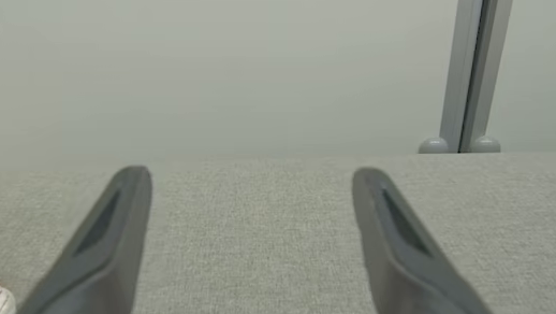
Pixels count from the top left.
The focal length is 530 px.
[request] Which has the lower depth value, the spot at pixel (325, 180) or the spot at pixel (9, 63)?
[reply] the spot at pixel (325, 180)
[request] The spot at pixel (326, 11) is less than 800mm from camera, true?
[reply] yes
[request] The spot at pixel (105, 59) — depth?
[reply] 679mm
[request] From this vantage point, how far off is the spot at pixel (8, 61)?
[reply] 679mm
